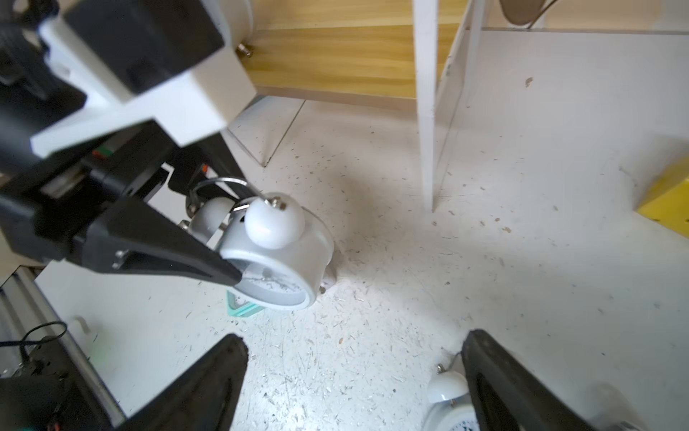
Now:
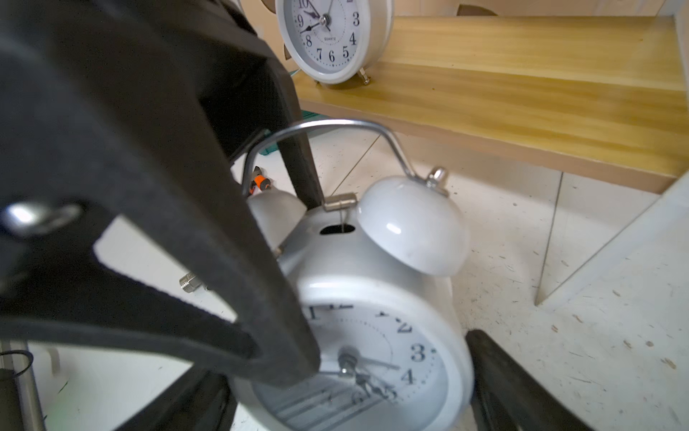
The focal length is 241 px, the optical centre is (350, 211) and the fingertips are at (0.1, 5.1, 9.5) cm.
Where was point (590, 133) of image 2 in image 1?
[384, 73]
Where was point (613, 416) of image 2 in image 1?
[463, 271]
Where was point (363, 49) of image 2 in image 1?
[227, 31]
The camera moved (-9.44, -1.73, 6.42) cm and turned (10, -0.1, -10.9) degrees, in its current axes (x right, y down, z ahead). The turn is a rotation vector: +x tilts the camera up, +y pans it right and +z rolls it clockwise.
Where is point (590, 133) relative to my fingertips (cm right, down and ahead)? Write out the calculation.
Match in image 1: (384, 73)
Lens distortion: small
Without the rotation = (384, 73) rotated by (-10, 0.1, 10.9) degrees = (402, 132)
Parallax in x = 402 - 590 = -188 px
Pixels from centre = 402 - 350 = 52 px
Depth = (focal length * move right - pixels from centre * move ahead) / parallax = (241 * (-9.44) - 52 * 6.42) / (-188) = (-2275.04 - 333.84) / (-188) = -2608.88 / (-188) = 13.9 cm
Right of the camera: about 13.9 cm
Down from the camera: about -4.2 cm
Offset = (right, down, depth) - fingertips = (13.9, -4.2, 13.9) - (0.1, 5.1, 9.5) = (13.8, -9.3, 4.4) cm
Would closing now pinch that exact spot? no
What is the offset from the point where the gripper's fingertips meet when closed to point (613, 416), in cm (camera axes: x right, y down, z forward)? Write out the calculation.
Match in image 1: (463, 271)
Lens distortion: small
Without the rotation = (463, 271) rotated by (-10, 0.1, 10.9) degrees = (453, 341)
Parallax in x = 453 - 613 = -160 px
Pixels from centre = 453 - 350 = 103 px
Depth = (focal length * move right - pixels from centre * move ahead) / parallax = (241 * (-9.44) - 103 * 6.42) / (-160) = (-2275.04 - 661.26) / (-160) = -2936.3 / (-160) = 18.4 cm
Right of the camera: about 20.1 cm
Down from the camera: about 14.7 cm
Offset = (right, down, depth) - fingertips = (20.1, 14.7, 18.4) - (0.1, 5.1, 9.5) = (20.0, 9.6, 8.9) cm
Would closing now pinch that exact spot? no
